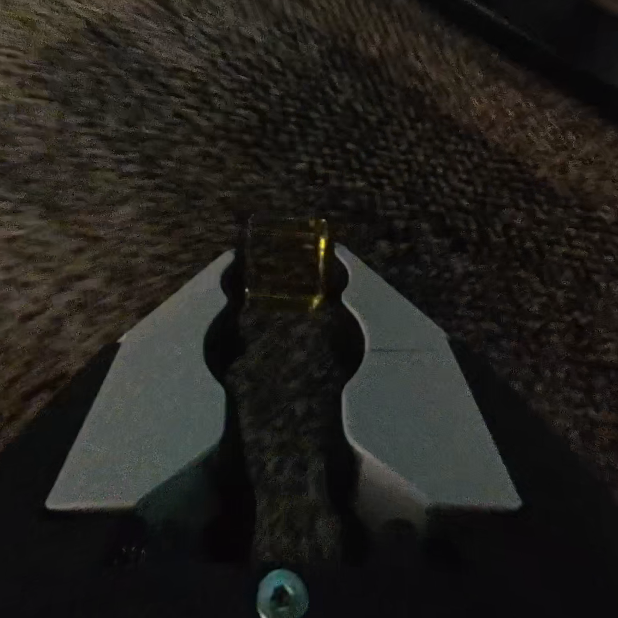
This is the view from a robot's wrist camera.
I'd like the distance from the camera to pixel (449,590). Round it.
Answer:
5 centimetres
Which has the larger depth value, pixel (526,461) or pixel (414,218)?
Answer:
pixel (414,218)
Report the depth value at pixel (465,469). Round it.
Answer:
7 centimetres
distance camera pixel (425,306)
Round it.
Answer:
19 centimetres
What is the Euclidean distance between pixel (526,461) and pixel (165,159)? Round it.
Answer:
19 centimetres
